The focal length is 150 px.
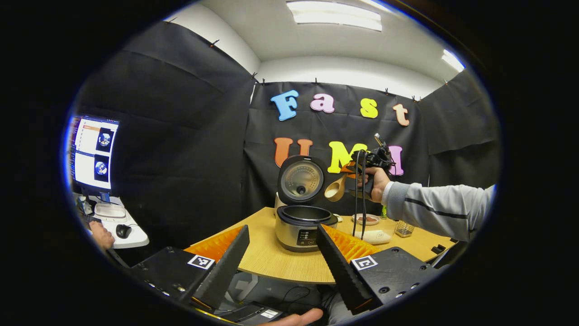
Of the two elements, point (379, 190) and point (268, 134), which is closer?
point (379, 190)

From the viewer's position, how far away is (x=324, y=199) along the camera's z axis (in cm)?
104.7

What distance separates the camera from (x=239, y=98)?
3.643ft

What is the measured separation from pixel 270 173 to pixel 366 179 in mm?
879

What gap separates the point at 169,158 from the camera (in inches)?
25.00

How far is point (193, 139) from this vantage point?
780 millimetres

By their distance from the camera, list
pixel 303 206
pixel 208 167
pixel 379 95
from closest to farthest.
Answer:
1. pixel 303 206
2. pixel 208 167
3. pixel 379 95

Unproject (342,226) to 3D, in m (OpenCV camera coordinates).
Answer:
(0.316, 0.418, 0.726)

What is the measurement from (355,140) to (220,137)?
3.580 ft

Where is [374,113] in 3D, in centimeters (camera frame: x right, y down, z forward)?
(81.7, -53.6, 110.3)

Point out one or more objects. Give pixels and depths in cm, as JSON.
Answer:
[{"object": "table", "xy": [267, 262], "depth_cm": 34.7}, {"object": "raised lid", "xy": [301, 179], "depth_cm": 60.7}, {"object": "rice cooker", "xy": [303, 226], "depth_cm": 41.2}]

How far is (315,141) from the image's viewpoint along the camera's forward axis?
1176 mm

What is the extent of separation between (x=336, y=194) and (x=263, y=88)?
4.667 ft

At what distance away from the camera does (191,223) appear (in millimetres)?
734

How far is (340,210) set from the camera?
1.017 m

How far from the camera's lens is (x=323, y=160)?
1.134 metres

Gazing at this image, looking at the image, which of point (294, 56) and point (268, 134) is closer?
point (268, 134)

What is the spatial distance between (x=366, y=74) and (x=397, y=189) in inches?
75.03
